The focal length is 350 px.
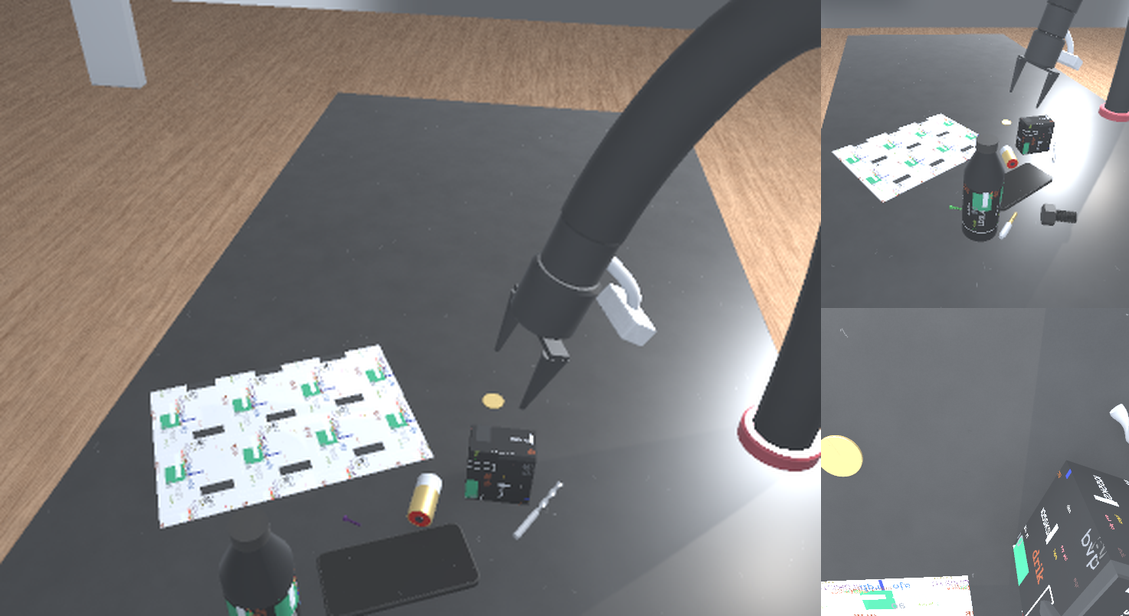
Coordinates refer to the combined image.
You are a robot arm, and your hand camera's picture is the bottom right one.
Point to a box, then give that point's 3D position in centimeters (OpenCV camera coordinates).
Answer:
[1100,560], at (4.7, 3.7, 13.6)

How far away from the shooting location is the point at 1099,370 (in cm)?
16.3

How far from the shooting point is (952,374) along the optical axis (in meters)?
0.16

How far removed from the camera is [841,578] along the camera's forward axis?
240 millimetres

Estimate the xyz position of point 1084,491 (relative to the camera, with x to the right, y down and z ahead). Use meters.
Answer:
(0.051, 0.014, 0.167)

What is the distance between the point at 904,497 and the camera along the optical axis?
0.20 m

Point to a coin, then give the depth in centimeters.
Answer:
(839, 456), 18.3 centimeters

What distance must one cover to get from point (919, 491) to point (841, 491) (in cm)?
4.6

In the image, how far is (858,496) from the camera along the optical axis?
0.20 metres

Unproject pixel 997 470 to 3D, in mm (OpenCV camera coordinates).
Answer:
(12, 5, 192)

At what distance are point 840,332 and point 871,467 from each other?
0.239 feet

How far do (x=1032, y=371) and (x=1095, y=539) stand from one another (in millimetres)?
78

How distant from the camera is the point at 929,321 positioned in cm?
14.9

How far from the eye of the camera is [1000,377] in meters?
0.16

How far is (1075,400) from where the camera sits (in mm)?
171
